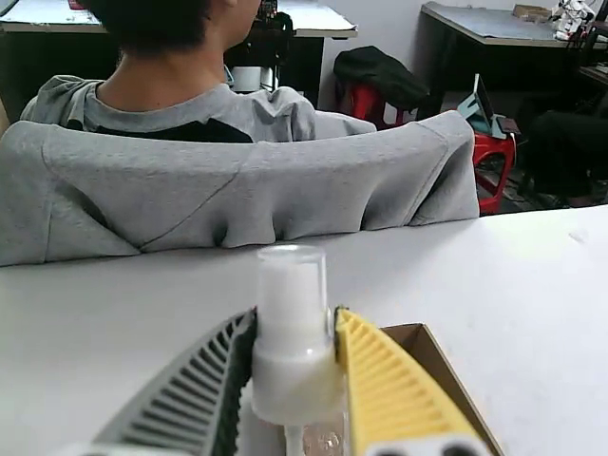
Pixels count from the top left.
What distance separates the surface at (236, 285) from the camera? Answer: Relative to the camera, the surface at (236, 285) sits at a depth of 48.1 centimeters.
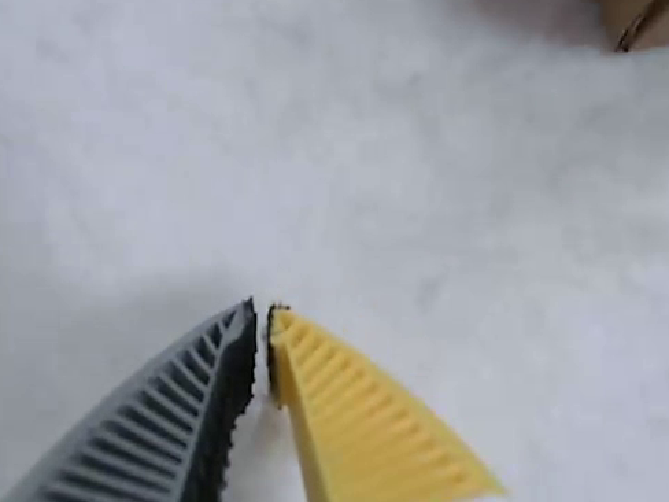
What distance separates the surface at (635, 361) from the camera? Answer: Relative to the camera, the surface at (635, 361) sits at a depth of 13.8 centimeters.
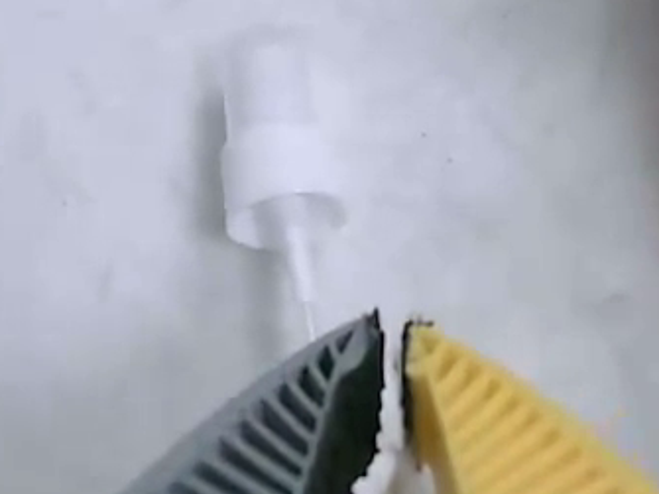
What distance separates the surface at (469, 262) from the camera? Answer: Relative to the camera, the surface at (469, 262) sits at a depth of 17.2 centimeters.
